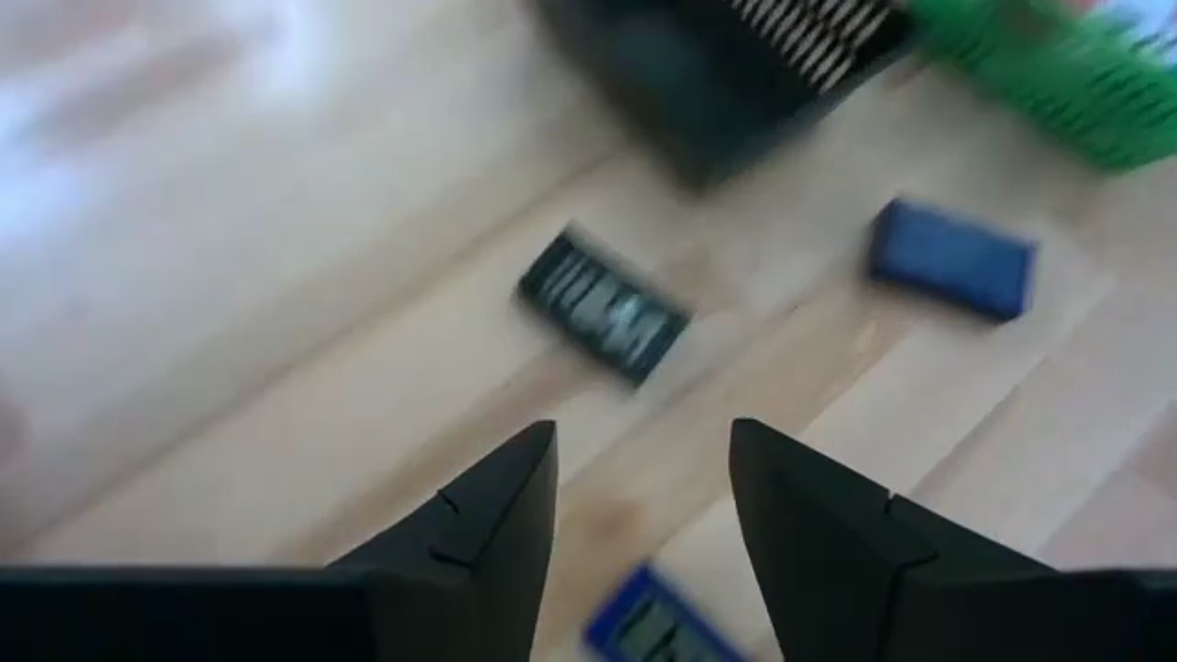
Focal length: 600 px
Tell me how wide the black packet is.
Approx. 3.5 cm
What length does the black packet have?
Approx. 6.1 cm
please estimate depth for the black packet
Approx. 22.9 cm
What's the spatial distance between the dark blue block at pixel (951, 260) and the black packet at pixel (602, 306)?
Approx. 14.4 cm
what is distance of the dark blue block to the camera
Approx. 24.1 cm
